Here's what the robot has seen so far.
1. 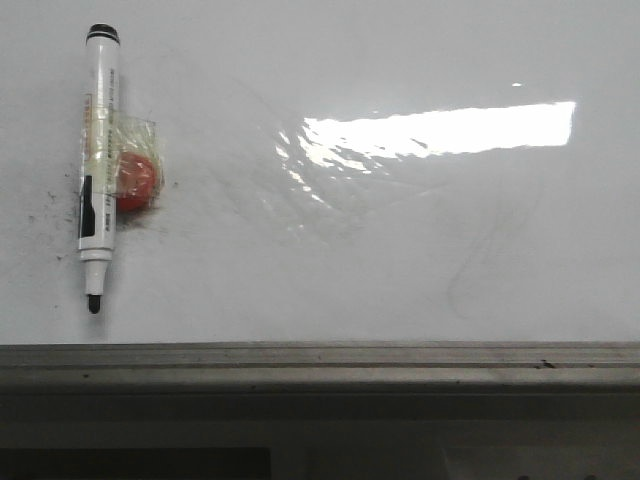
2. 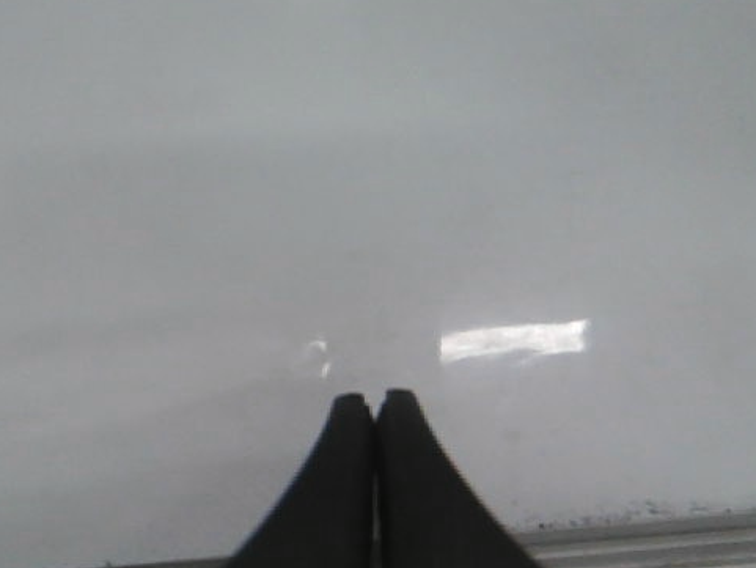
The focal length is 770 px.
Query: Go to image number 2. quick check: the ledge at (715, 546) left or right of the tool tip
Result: It's right for the ledge at (715, 546).
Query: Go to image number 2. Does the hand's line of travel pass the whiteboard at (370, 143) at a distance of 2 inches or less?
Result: yep
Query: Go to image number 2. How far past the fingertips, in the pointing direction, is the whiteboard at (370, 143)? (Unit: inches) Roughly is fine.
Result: Around 2 inches forward.
